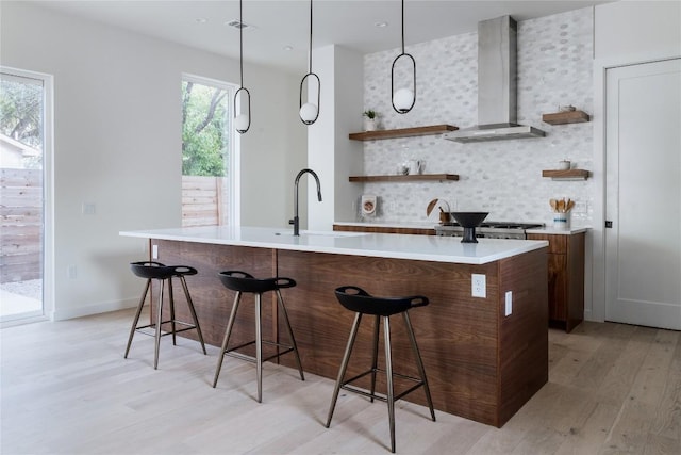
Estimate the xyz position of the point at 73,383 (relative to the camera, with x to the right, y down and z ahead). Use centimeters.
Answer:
(-163, 95, 320)

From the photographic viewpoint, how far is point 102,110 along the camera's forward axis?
5.14m

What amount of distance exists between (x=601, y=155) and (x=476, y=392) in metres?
2.96

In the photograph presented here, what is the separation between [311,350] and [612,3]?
12.8 feet

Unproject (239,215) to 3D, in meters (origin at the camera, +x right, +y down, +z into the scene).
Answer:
(-1.26, -0.15, 6.59)

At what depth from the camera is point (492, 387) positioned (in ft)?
8.52

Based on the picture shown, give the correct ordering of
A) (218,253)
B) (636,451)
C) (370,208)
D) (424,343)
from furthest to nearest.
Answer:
(370,208), (218,253), (424,343), (636,451)

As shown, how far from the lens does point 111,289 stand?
208 inches

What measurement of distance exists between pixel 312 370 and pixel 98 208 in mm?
3035

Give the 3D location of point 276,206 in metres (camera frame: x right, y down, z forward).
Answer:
(-0.87, -0.29, 7.06)

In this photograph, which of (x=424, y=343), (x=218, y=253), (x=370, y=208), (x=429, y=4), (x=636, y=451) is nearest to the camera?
(x=636, y=451)

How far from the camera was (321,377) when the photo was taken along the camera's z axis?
3.27 metres

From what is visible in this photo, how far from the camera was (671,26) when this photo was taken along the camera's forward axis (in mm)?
4309

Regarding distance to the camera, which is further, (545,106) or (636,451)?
(545,106)

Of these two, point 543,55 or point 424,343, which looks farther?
point 543,55

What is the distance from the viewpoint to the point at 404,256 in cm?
259

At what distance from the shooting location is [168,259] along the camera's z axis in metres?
4.27

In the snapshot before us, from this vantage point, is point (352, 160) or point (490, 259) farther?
point (352, 160)

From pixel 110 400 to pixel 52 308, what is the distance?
2368mm

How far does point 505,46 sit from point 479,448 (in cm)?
381

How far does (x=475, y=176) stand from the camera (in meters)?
5.40

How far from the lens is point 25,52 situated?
4.57 metres

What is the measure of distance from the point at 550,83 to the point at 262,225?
382cm
